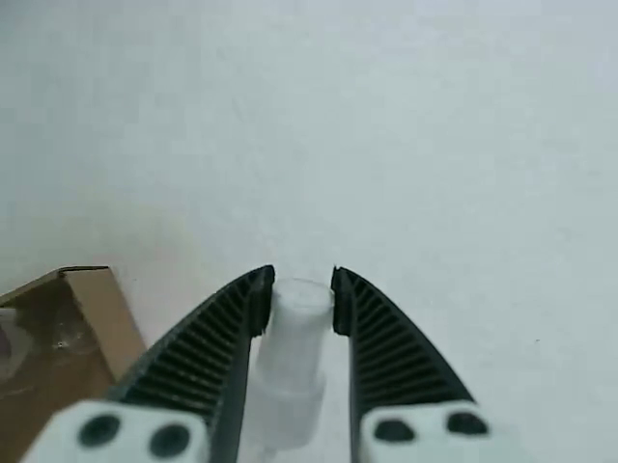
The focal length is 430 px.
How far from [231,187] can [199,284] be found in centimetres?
6.9

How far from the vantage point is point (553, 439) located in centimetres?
26.8

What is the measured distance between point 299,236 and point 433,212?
0.090m

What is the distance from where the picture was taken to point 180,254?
0.965 feet

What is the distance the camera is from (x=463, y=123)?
0.959ft

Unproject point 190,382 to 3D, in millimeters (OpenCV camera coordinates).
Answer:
(-26, 31, 89)

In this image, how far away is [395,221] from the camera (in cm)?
28.8

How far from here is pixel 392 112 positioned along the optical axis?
29.6 cm

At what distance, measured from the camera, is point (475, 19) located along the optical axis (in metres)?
0.298

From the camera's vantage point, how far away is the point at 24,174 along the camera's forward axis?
30.3cm

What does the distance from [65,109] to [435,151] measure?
0.258 metres

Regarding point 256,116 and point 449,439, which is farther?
point 256,116

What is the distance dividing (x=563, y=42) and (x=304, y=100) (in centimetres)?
17.9

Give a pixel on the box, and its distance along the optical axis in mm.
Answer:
(58, 329), 286 mm

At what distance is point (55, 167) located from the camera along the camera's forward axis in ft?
0.993

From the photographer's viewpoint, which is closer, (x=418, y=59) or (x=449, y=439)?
(x=449, y=439)

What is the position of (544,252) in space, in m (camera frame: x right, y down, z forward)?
(0.146, 0.013, 0.281)
